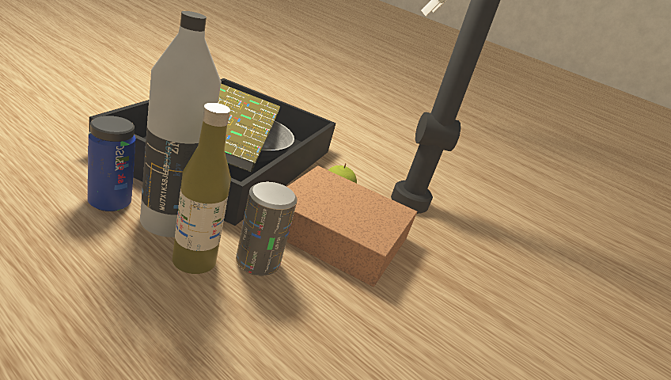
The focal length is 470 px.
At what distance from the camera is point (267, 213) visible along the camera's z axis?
2.012 feet

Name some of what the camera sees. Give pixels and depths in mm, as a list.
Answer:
- jar (111, 163): 660 mm
- can (265, 228): 625 mm
- box (347, 224): 734 mm
- bottle (176, 120): 601 mm

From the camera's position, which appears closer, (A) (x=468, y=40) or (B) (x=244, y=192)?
(B) (x=244, y=192)

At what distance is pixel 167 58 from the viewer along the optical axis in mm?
583

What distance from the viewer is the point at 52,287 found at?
557 millimetres

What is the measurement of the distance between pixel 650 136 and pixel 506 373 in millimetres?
2103

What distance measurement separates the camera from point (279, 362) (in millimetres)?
550

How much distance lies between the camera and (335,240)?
2.339ft

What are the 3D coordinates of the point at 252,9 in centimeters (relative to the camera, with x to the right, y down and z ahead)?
(-41.6, -89.8, 234.2)

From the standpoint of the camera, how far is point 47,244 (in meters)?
0.614

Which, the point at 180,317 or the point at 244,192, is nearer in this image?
the point at 180,317

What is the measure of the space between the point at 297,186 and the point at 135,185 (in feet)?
0.882

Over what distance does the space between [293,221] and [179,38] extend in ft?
1.015

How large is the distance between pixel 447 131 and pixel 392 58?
4.752ft

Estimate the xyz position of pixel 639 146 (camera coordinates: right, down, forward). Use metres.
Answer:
(1.287, -0.182, 1.987)

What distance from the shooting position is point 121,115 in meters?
0.841

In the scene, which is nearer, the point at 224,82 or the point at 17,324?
the point at 17,324

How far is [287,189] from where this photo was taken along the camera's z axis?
65.4 cm
